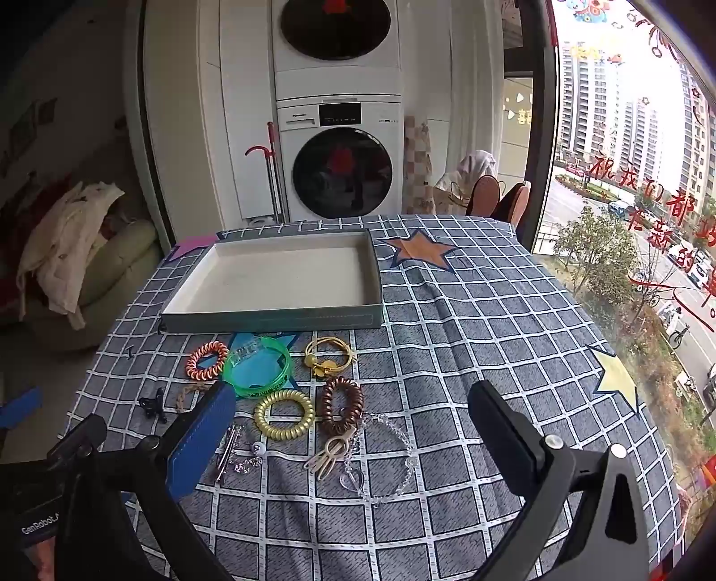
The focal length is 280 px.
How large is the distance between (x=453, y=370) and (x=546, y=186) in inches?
43.88

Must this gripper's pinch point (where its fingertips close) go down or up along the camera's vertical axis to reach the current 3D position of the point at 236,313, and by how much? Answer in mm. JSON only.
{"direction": "up", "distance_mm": 27}

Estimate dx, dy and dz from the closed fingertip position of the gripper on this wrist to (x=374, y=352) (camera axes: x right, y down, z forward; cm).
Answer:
(2.5, 1.4, 16.3)

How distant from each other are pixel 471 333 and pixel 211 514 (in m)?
0.326

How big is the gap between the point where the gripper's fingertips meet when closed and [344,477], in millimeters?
117

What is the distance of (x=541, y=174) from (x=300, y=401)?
1.215 meters

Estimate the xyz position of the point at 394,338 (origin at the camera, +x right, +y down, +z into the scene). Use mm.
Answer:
(49, 37, 304)

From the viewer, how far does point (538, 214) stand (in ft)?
3.136

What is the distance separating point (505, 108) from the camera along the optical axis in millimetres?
929

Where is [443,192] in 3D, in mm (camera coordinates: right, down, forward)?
(380, -459, 1008)

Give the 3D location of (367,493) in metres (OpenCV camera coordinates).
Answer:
(0.013, 0.147, 0.178)

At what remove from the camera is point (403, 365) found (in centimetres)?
27.1

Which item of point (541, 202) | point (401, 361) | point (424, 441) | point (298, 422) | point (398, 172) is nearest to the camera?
point (424, 441)

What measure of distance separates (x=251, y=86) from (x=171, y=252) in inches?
39.47

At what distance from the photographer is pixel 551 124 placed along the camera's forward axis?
2.289 feet

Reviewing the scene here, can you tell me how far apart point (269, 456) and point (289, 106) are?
52.86 inches

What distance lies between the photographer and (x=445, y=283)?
0.384 meters

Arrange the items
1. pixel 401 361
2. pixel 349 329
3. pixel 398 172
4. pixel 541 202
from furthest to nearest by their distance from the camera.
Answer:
pixel 398 172 → pixel 541 202 → pixel 349 329 → pixel 401 361

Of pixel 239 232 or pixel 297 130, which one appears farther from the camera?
pixel 297 130

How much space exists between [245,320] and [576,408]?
393 mm

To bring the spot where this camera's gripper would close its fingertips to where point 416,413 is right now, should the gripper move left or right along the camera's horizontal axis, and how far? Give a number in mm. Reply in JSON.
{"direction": "right", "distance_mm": 59}

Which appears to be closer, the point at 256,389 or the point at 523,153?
the point at 256,389

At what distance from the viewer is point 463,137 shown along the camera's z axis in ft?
3.349

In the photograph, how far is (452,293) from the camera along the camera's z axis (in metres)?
0.366

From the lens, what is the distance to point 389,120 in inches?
43.49

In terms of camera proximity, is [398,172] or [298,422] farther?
[398,172]

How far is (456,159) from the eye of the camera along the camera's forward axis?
110.6 cm
